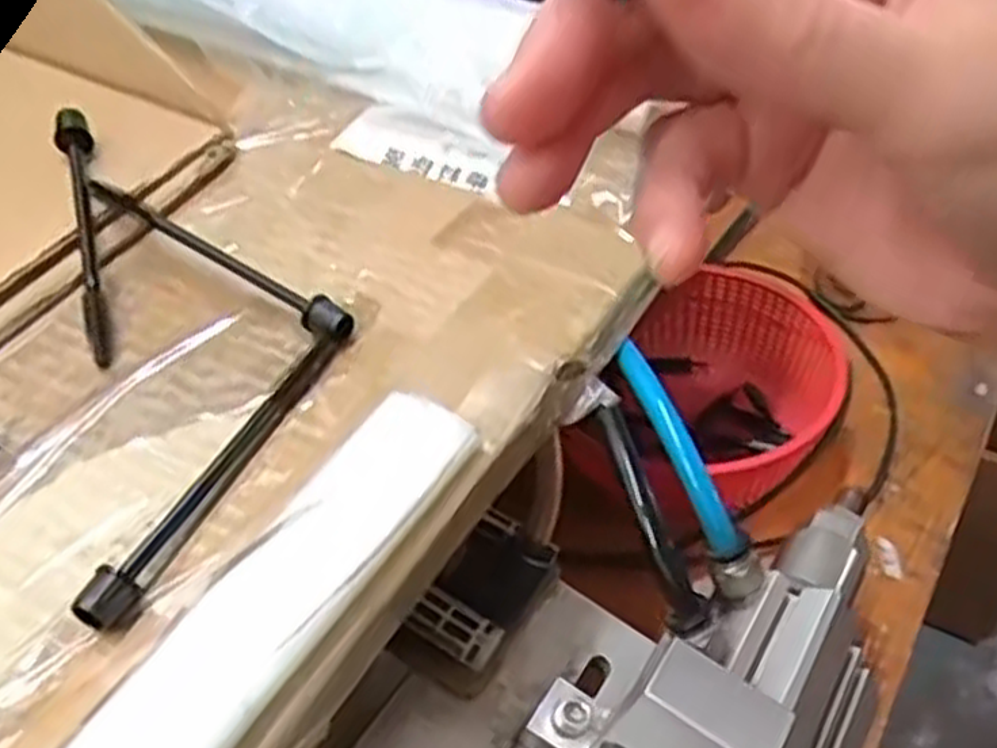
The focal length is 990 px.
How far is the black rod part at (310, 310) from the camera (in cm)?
29.4
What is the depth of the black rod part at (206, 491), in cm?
24.6
